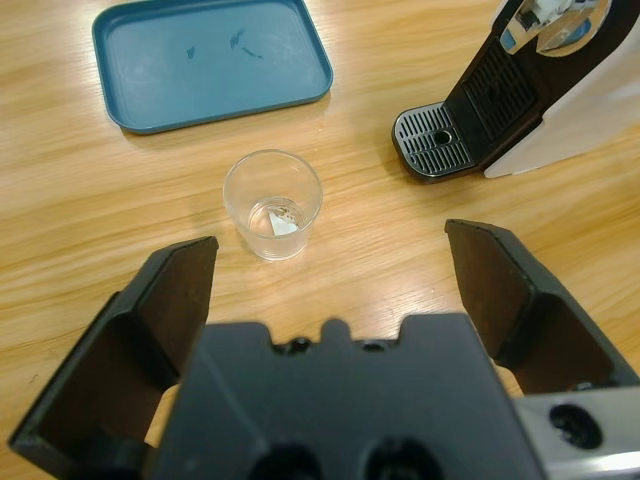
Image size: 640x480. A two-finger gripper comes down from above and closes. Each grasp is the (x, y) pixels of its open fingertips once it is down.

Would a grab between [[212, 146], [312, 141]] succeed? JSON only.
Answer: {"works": false, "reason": "misses"}

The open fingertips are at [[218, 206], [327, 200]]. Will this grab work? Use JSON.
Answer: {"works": true}

